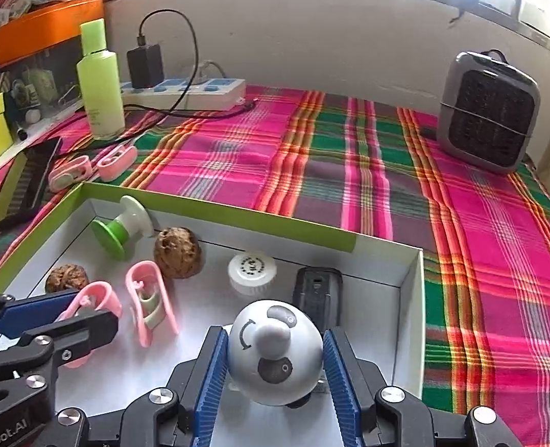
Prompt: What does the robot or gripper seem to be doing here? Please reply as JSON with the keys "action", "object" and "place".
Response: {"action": "gripping", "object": "white ball-shaped item with grey patches", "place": "over an open box of small items"}

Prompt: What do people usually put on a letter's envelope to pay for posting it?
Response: A postage stamp

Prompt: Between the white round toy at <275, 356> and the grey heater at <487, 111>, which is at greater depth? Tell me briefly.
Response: The farther one is the grey heater.

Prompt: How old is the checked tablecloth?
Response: I can't tell how old the tablecloth is from a photo.

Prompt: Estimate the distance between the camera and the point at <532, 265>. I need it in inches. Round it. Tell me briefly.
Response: Estimated at 8 inches.

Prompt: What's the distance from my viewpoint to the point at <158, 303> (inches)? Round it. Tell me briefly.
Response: Roughly 6 inches.

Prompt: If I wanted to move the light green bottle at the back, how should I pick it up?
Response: Upright, gently around its body

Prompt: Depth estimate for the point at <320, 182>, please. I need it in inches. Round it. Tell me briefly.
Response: 11 inches, roughly.

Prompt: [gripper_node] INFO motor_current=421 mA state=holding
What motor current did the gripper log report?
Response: The log reported a motor current of 421 mA.

